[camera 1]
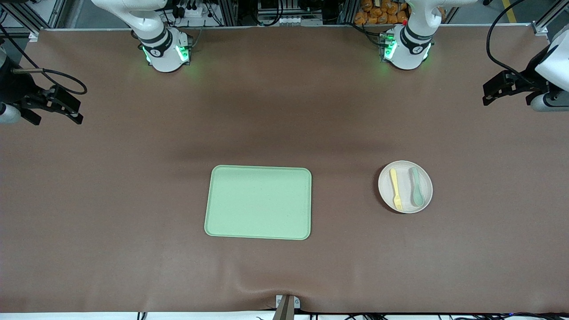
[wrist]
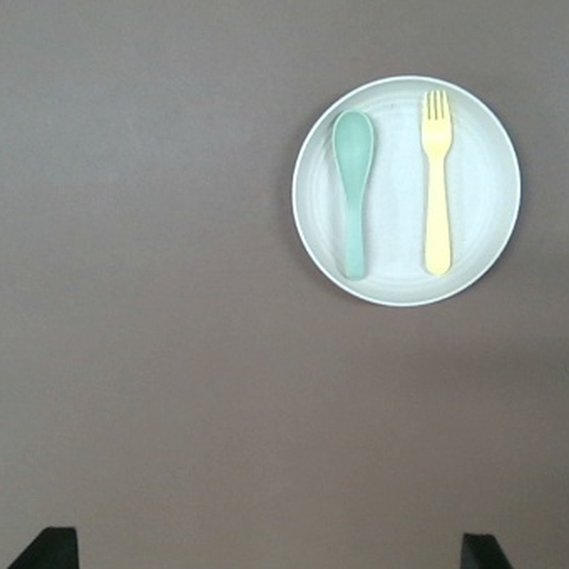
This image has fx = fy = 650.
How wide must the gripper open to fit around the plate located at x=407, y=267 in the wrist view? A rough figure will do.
20 cm.
